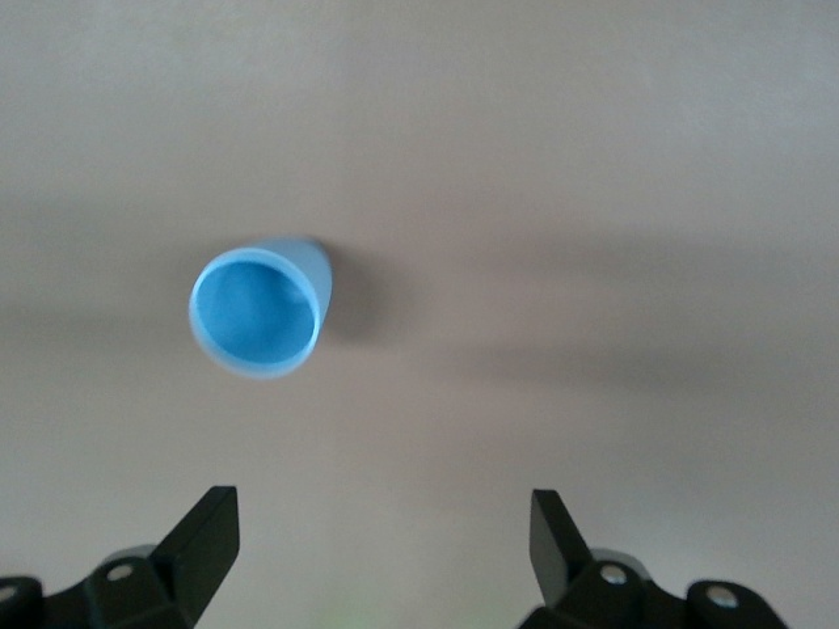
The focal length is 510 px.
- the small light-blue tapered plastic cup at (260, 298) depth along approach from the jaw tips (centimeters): 23.5
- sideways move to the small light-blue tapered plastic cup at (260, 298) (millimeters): left 112
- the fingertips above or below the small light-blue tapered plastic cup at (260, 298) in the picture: below
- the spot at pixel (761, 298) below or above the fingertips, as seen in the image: above
